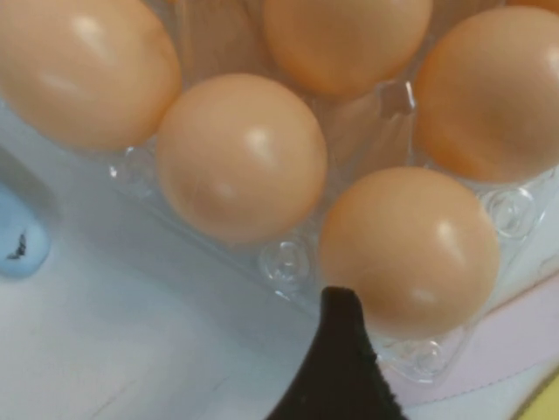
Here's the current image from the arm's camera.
1. Compare the spot at (358, 381) with the spot at (167, 240): which one is closer to the camera?
the spot at (358, 381)
2. Find the corner egg. Give the pixel, then the depth in millimeters. If it isn't there, say can't see it.
(409, 249), 119 millimetres
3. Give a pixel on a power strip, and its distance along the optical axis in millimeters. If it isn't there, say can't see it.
can't see it
